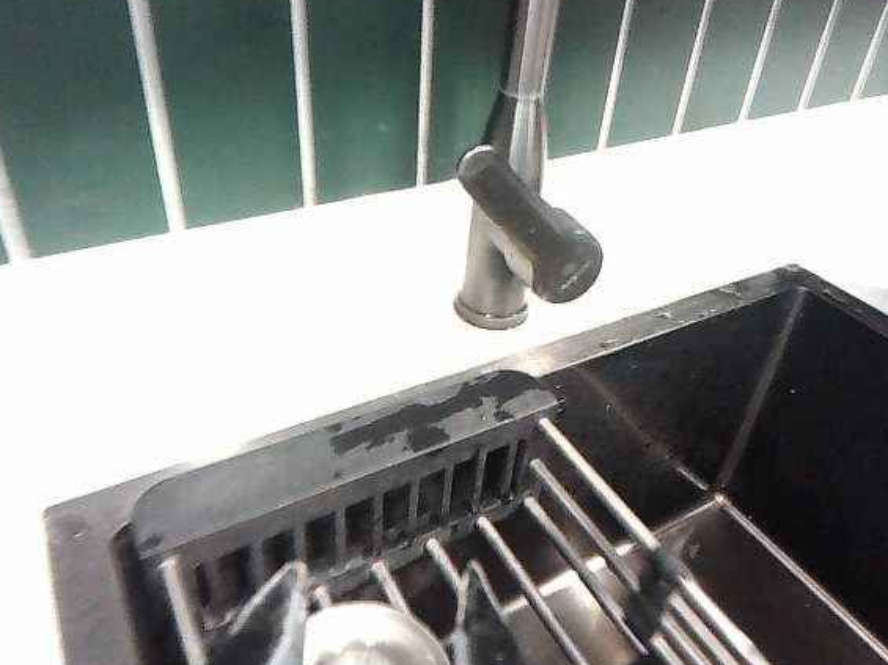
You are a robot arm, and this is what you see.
distance from fingertips to the faucet at (525,244):
26.4cm
